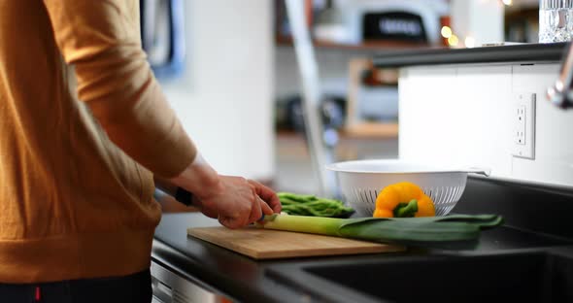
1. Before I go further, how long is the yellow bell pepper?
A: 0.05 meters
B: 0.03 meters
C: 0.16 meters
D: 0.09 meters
D
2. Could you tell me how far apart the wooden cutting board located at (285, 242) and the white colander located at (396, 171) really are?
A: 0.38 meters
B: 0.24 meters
A
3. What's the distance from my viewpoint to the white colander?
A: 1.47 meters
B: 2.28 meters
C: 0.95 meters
B
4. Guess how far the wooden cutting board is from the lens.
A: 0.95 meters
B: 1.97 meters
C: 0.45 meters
B
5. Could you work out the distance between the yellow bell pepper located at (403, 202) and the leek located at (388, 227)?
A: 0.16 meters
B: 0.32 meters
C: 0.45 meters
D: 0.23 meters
A
